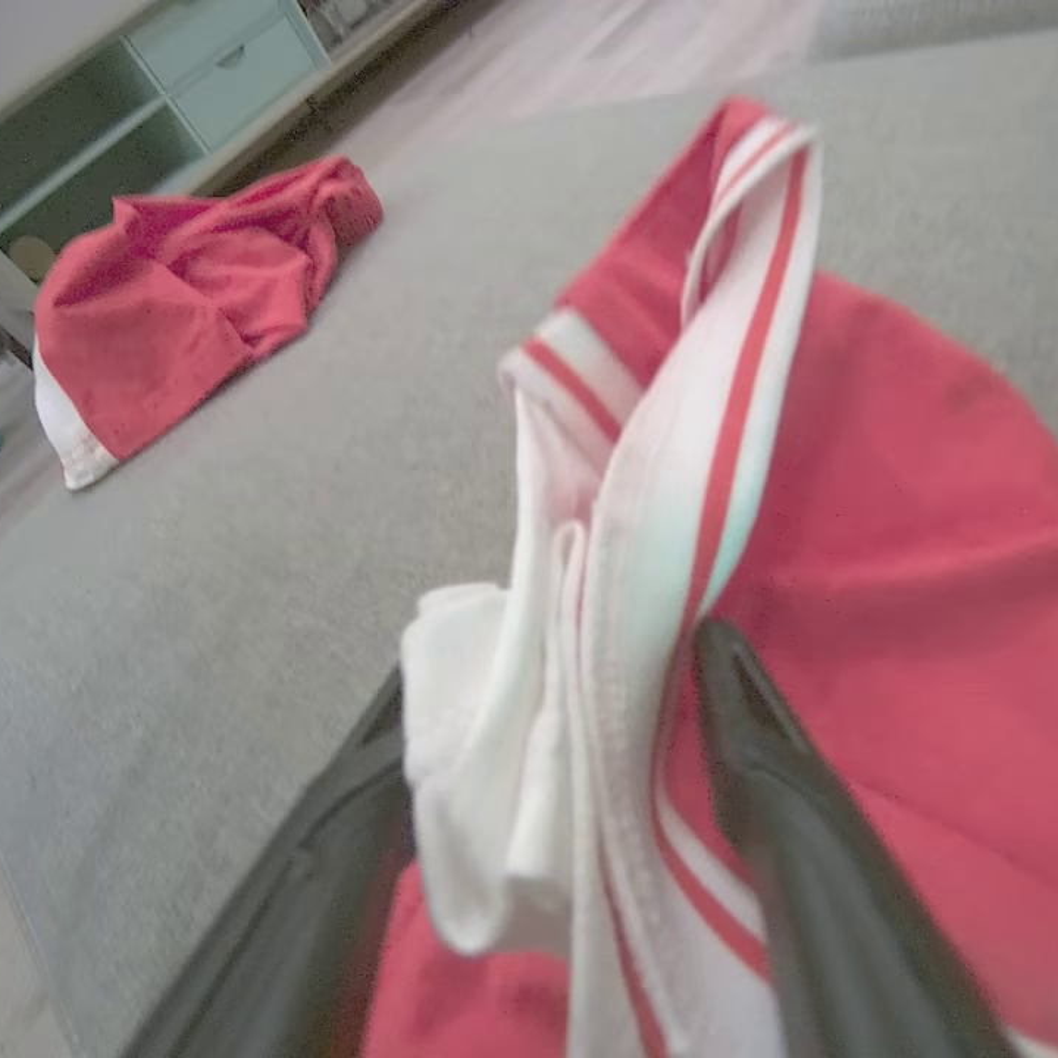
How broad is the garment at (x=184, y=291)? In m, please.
I'd say 0.105 m.
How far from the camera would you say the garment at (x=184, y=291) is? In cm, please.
It's roughly 34.3 cm from the lens.
